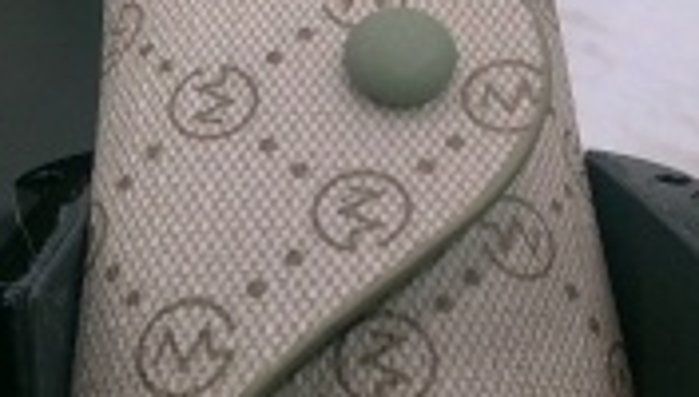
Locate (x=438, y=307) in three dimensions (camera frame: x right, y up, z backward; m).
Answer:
(0.008, -0.010, -0.081)

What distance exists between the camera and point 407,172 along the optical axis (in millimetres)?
80

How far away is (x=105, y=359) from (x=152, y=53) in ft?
0.101

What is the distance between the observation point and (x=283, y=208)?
0.258ft

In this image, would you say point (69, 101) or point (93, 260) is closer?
point (93, 260)

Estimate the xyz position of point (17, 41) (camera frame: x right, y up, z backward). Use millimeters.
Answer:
(-103, 48, -258)

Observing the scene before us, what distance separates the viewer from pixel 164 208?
7.9 centimetres

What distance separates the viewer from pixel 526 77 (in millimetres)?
86

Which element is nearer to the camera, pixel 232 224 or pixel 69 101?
pixel 232 224

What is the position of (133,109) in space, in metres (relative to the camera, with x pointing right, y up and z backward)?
(-0.022, 0.009, -0.084)

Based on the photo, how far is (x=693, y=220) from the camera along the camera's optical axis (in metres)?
0.089

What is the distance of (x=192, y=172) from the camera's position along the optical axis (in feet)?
0.263

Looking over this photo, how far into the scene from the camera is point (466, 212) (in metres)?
0.080

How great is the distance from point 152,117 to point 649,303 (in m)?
0.053

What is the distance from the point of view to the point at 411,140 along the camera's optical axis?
8.2cm

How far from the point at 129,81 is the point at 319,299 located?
0.099ft

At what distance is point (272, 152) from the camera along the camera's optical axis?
81 millimetres

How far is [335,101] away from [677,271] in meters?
0.036

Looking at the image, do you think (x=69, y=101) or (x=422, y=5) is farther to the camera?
(x=69, y=101)
